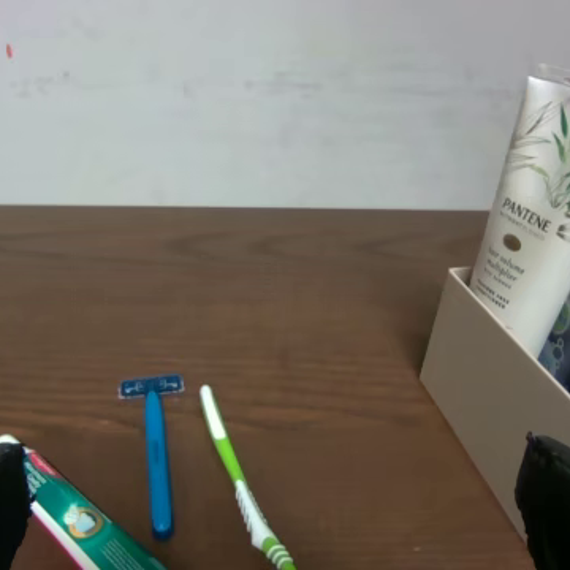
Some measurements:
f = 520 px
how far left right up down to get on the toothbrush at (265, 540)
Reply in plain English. Translate 0.001 m right and 0.147 m down.
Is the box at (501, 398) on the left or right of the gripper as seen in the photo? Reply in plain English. Hmm, right.
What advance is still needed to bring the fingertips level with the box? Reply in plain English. Approximately 0.150 m.
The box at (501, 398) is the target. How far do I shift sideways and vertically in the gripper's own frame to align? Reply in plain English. It's 0.128 m right and 0.103 m down.
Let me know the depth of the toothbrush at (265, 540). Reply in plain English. 0.248 m, roughly.
